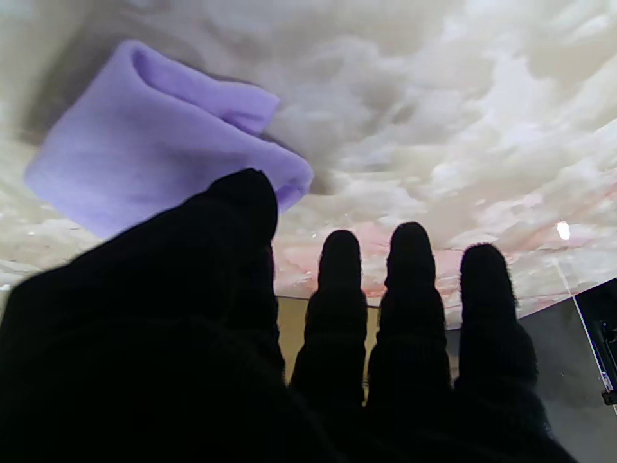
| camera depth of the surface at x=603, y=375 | 62.2 cm. |
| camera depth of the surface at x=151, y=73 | 10.5 cm. |
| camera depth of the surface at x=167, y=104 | 11.6 cm. |
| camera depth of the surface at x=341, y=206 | 18.7 cm. |
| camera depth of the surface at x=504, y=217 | 21.9 cm. |
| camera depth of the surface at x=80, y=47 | 9.7 cm. |
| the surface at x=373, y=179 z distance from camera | 16.8 cm. |
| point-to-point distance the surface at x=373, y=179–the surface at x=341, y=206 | 2.6 cm. |
